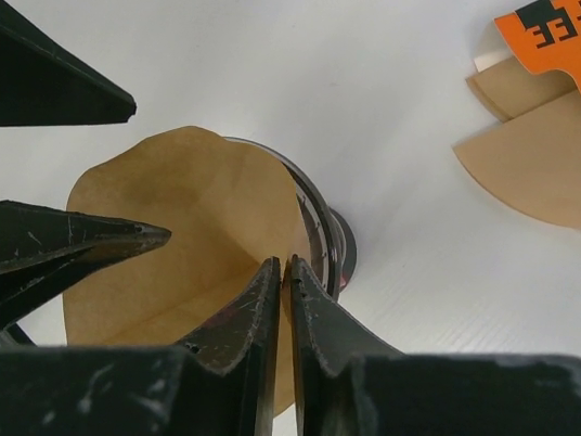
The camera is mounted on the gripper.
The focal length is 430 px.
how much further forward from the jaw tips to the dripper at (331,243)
1.6 cm
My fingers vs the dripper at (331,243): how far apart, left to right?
right 1.7 cm
